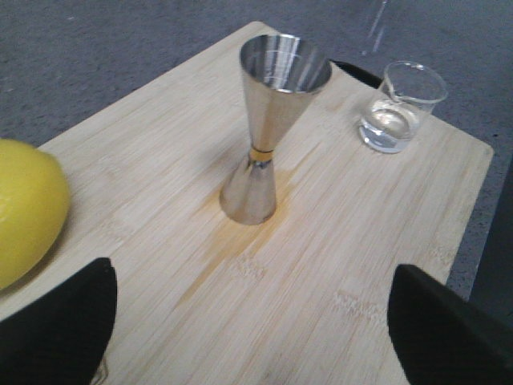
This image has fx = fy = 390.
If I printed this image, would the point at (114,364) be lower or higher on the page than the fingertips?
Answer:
lower
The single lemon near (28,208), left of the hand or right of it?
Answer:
left
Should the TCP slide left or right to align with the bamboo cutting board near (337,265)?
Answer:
right
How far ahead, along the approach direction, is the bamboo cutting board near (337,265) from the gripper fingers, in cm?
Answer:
about 12.2 centimetres
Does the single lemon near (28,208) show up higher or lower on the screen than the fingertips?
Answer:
higher
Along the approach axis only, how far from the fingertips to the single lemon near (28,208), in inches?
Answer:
about 3.0 inches
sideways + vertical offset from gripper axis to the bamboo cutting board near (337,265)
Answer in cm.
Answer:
right by 5.4 centimetres / down by 7.2 centimetres
